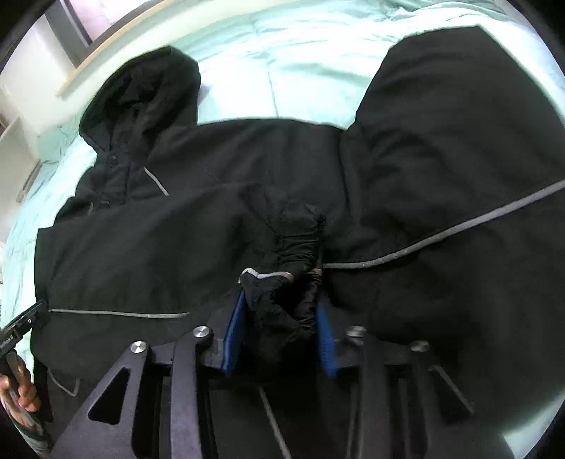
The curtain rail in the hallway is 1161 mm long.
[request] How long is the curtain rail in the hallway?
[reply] The curtain rail in the hallway is 1161 mm long.
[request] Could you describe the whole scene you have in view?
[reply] A black garment with thin grey piping is spread out over pale mint-green bedding. My gripper jaws are at a bunched part of the fabric near the middle, and someone's fingers are around a dark object at the lower left.
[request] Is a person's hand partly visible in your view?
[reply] Yes, part of a hand can be seen at the left edge.
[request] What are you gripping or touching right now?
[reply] bunched black fabric of a garment
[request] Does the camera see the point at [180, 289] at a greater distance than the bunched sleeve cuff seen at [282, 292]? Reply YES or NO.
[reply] YES
